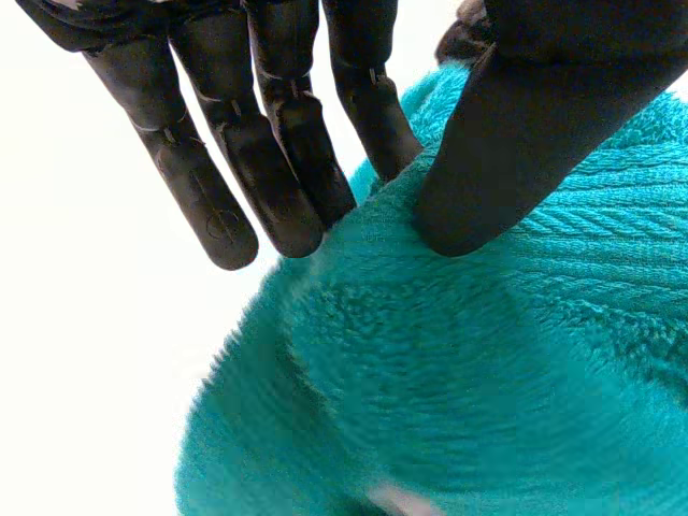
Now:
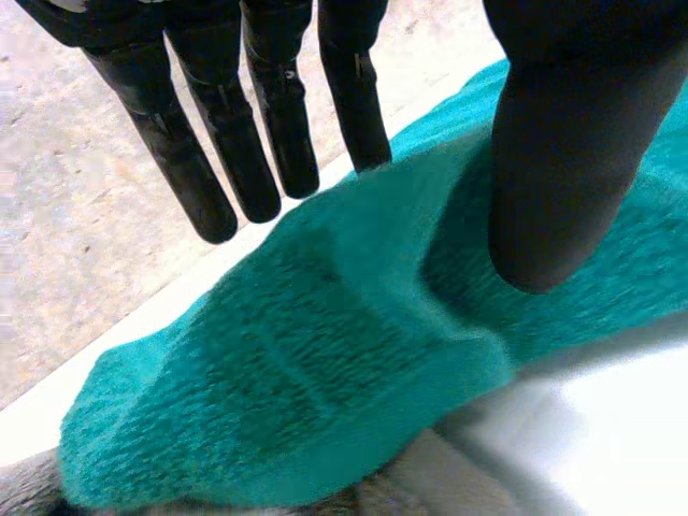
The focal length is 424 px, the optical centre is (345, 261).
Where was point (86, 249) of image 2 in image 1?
out of view
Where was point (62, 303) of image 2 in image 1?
out of view
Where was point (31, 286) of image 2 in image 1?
out of view
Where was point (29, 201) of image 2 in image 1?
out of view
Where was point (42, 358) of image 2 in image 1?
out of view
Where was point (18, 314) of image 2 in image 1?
out of view
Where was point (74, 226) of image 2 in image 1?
out of view
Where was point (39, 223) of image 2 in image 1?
out of view
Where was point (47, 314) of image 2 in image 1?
out of view
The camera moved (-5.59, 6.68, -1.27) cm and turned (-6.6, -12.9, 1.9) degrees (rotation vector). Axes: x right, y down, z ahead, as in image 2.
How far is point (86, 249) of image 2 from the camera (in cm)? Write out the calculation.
Same point in image 1: out of view, so can't triangulate
Depth by eye ≈ 52.8 cm
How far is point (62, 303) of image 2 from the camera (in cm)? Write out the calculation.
Same point in image 1: out of view, so can't triangulate
Depth by eye ≈ 52.1 cm
